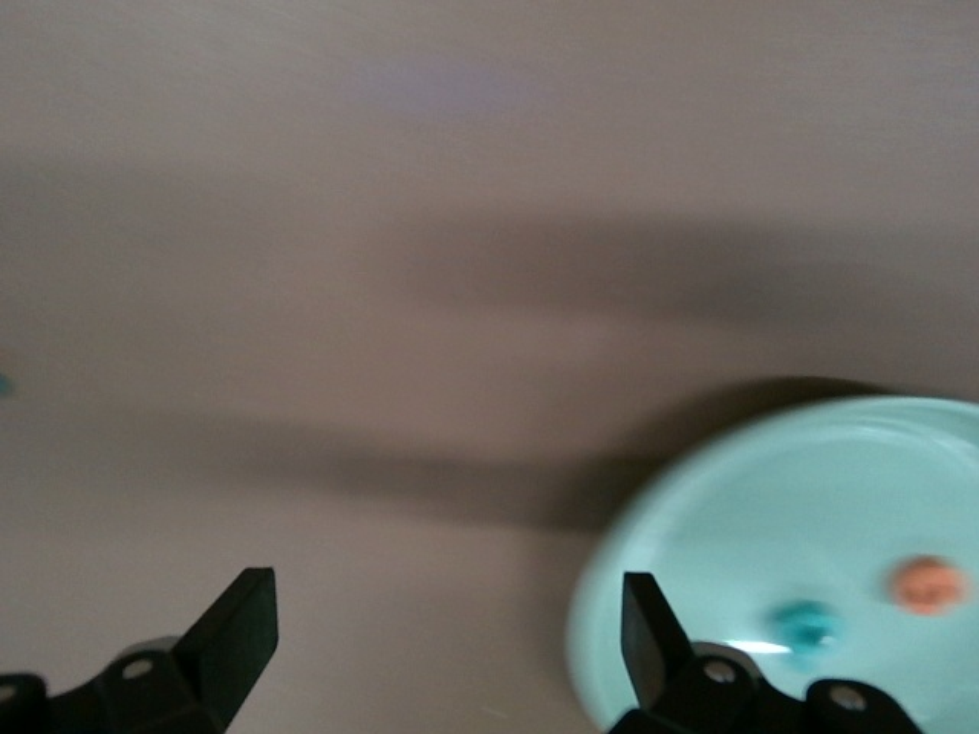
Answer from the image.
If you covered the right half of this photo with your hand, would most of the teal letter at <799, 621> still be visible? no
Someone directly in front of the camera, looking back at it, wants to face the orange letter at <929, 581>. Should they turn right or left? left
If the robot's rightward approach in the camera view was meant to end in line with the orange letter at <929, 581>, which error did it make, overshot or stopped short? stopped short
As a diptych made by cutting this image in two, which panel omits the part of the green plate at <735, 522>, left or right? left
